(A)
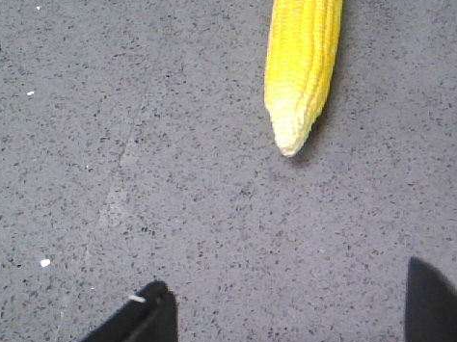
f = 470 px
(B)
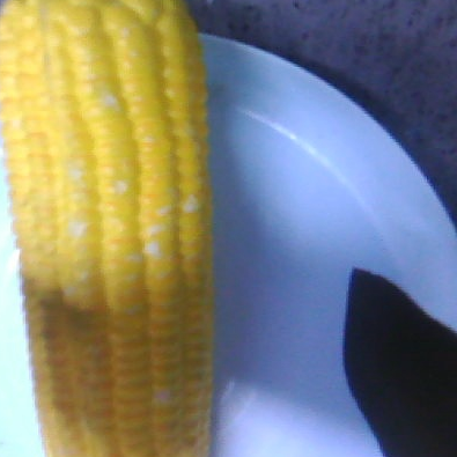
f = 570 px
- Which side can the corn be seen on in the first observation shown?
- Right.
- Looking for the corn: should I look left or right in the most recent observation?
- Left.
